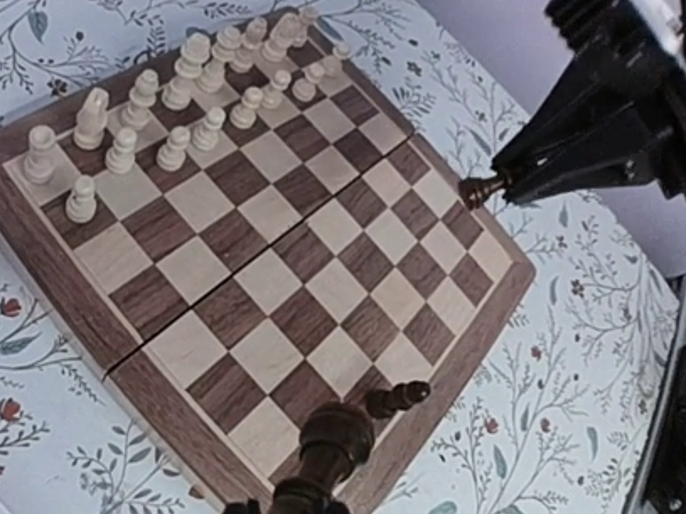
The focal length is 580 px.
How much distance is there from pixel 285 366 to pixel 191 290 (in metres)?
0.062

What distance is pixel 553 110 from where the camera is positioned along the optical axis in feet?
0.809

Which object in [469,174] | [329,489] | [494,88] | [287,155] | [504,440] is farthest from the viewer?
[494,88]

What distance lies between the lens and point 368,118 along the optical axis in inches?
16.01

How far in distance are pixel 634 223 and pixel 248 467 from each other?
568 mm

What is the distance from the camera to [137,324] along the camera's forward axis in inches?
10.34

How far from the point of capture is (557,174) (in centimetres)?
25.0

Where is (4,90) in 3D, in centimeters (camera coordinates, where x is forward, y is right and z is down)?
(30.1, -20.8, -10.3)

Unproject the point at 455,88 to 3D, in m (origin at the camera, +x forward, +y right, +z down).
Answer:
(0.528, 0.110, -0.160)

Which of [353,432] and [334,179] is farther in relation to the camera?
[334,179]

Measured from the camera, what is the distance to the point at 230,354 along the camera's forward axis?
0.920 feet

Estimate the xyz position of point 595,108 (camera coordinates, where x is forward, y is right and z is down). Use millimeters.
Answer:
(237, 115, -65)

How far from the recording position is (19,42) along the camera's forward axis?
0.319 m

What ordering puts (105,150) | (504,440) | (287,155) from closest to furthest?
1. (105,150)
2. (287,155)
3. (504,440)

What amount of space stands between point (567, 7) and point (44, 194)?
0.252m

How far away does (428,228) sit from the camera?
0.388 metres

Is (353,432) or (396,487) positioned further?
(396,487)

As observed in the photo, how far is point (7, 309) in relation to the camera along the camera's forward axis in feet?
0.837

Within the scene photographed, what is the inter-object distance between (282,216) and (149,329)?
0.106 metres

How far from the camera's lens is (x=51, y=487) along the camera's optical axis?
9.12 inches

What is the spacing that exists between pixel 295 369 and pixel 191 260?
0.259 feet

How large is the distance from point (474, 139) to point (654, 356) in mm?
281
